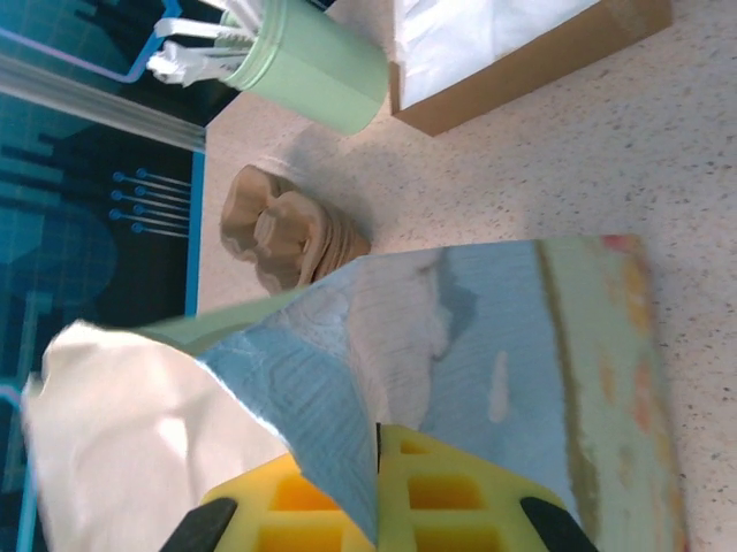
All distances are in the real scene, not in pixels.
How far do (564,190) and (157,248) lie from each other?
760mm

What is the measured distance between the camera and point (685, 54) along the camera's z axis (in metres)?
0.29

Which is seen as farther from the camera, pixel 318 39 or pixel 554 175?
pixel 318 39

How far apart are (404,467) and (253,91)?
45.8 cm

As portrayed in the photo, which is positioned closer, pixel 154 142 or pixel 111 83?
pixel 111 83

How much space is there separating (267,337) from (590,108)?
0.34 m

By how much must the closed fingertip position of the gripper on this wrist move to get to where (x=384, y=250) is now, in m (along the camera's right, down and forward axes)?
(0.013, -0.066, 0.379)

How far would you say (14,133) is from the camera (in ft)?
2.40

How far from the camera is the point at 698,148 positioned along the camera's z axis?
0.28 meters

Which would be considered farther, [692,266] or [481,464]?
[692,266]

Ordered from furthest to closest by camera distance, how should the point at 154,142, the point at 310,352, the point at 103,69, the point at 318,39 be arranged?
the point at 154,142 → the point at 103,69 → the point at 318,39 → the point at 310,352

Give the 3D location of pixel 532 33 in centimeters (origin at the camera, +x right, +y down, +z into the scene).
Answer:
(11.5, -17.5, 31.6)

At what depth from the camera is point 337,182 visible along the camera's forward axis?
0.55 meters

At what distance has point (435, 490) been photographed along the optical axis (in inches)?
2.79

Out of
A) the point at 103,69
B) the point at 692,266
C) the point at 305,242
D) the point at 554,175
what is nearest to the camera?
the point at 692,266

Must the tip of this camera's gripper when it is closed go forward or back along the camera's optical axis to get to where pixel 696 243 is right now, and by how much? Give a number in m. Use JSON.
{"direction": "forward", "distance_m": 0.178}

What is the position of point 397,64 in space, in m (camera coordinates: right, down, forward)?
(0.026, -0.203, 0.421)

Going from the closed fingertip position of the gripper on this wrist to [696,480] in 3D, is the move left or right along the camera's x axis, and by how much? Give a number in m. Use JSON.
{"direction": "right", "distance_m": 0.187}

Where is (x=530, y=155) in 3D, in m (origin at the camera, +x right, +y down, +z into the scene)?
(0.129, -0.100, 0.361)

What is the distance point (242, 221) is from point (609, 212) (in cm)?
41.7

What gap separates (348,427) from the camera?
0.07m

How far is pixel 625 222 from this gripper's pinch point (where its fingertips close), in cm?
28.0

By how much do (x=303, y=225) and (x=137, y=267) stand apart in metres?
0.49

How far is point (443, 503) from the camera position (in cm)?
7.1

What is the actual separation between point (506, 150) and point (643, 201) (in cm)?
12.0

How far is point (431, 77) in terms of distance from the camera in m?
0.39

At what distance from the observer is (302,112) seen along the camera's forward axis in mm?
492
